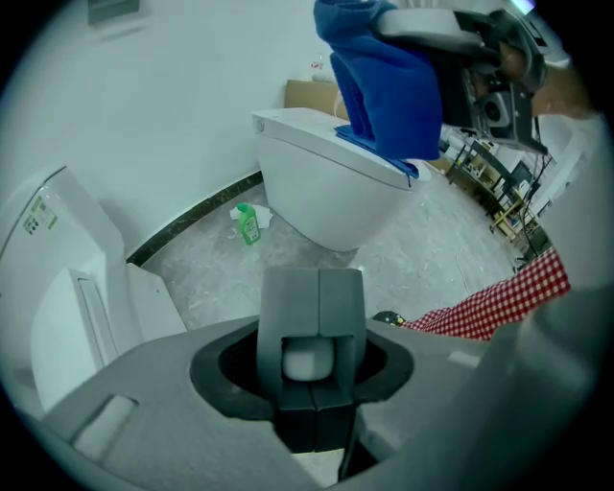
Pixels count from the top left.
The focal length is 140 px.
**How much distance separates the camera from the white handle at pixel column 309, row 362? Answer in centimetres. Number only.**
7.1

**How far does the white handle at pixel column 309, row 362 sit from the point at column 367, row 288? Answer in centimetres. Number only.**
62.2

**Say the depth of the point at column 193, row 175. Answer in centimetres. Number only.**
57.6

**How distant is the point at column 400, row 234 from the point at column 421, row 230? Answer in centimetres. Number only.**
22.2

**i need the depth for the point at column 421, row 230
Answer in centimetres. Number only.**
83.2

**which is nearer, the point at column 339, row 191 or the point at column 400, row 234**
point at column 339, row 191

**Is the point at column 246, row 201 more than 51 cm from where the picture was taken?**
yes

